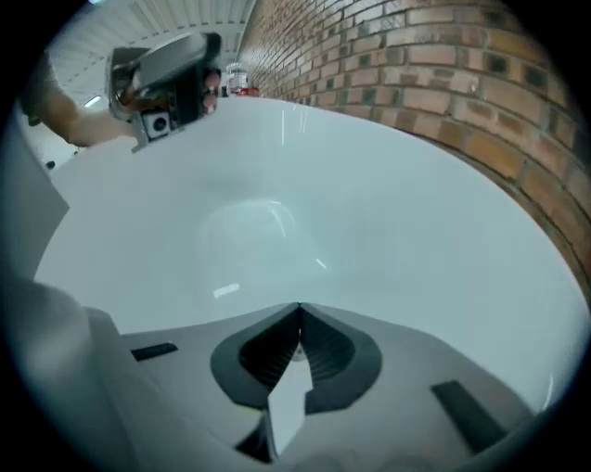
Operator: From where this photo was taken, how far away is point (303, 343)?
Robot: Approximately 98 millimetres
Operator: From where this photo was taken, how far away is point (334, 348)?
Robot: Approximately 67 millimetres
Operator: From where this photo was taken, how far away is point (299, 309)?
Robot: Approximately 99 millimetres
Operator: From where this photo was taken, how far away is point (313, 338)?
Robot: Approximately 87 millimetres
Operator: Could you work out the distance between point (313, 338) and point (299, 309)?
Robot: Approximately 23 millimetres
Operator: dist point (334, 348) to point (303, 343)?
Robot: Approximately 43 millimetres
